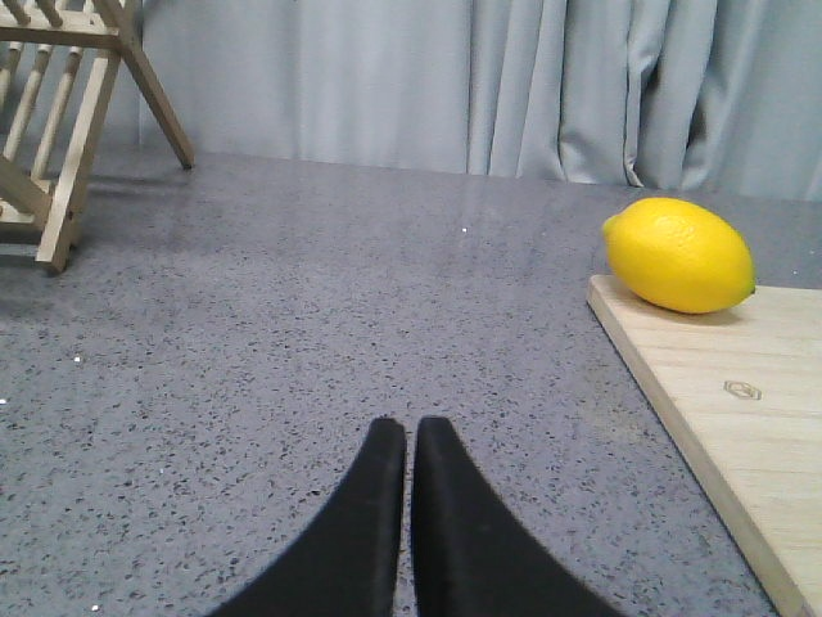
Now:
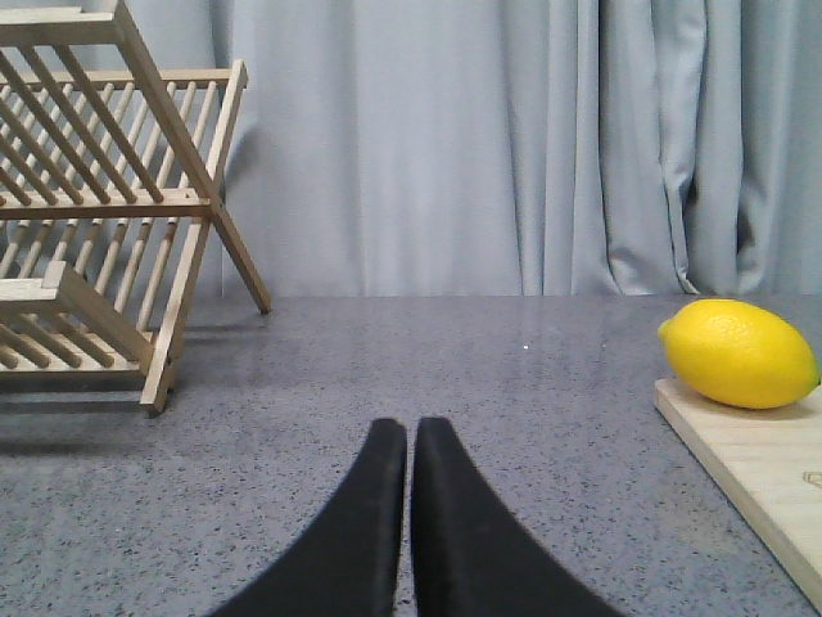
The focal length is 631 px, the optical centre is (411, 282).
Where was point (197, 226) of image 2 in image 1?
[103, 61]
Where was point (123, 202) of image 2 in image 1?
[14, 23]
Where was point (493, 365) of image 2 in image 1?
[430, 247]
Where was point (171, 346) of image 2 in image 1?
[72, 199]
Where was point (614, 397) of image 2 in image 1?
[548, 289]
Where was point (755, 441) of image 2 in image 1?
[682, 346]
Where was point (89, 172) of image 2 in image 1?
out of view
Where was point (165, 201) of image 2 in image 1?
[64, 26]
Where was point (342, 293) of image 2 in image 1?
[275, 154]
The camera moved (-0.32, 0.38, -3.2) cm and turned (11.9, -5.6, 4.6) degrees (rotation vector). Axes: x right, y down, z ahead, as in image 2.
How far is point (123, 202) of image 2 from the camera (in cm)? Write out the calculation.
Same point in image 1: (14, 23)
Lens distortion: small
Without the rotation = (14, 23) rotated by (-11.9, 5.6, -4.6) degrees = (101, 202)
Disparity in x = 101 - 123 = -22 px
Pixels from centre = 101 - 411 = -310 px
Depth = (focal length × move right - pixels from centre × move ahead) / disparity = (631 × (-0.32) - (-310) × (-3.2)) / (-22) = (-201.92 - 992) / (-22) = -1193.92 / (-22) = 54.3 cm
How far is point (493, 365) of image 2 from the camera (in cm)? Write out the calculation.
Same point in image 1: (430, 247)
Lens distortion: small
Without the rotation = (430, 247) rotated by (-11.9, 5.6, -4.6) degrees = (495, 375)
Disparity in y = 375 - 365 = 10 px
Pixels from centre = 375 - 282 = 93 px
Depth = (focal length × move down - pixels from centre × move ahead) / disparity = (631 × 0.38 - 93 × (-3.2)) / 10 = (239.78 - (-297.6)) / 10 = 537.38 / 10 = 53.7 cm
